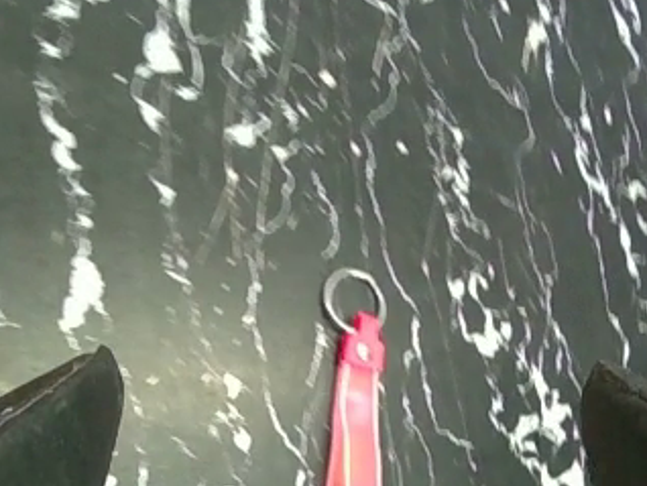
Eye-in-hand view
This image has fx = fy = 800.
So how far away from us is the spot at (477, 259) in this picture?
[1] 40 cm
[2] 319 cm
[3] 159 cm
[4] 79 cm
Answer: 1
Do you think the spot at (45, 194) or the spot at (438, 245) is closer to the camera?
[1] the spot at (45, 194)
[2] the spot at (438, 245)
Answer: 1
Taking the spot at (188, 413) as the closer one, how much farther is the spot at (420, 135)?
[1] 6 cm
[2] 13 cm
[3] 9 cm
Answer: 3
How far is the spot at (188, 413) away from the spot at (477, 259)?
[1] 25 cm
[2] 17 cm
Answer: 2
